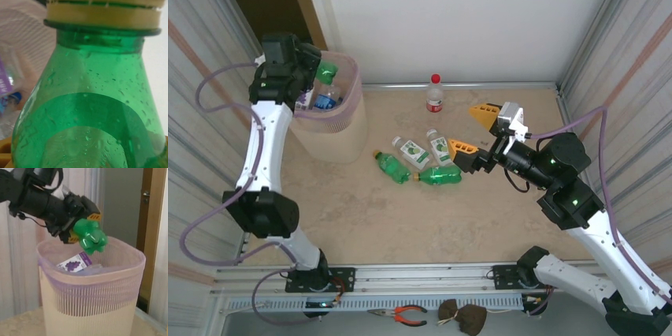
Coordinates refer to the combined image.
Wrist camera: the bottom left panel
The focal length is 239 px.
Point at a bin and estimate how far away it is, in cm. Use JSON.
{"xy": [90, 330], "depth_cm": 53.6}
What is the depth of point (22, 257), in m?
0.87
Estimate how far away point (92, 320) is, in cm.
52.8
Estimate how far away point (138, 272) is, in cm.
53.2
